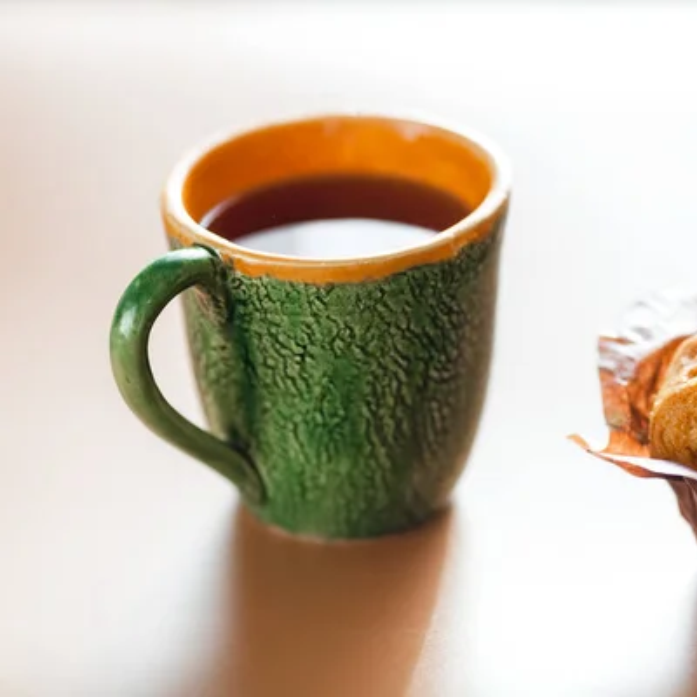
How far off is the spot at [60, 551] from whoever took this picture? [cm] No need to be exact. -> around 54 centimetres
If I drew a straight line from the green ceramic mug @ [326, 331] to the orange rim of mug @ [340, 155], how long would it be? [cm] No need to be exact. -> around 8 centimetres
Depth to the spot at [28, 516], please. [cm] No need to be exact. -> around 56 centimetres
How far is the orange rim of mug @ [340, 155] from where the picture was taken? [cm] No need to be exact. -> around 57 centimetres
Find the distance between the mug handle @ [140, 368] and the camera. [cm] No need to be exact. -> around 51 centimetres
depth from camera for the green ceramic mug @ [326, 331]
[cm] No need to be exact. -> around 51 centimetres
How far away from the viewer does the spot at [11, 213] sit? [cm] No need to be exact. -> around 69 centimetres
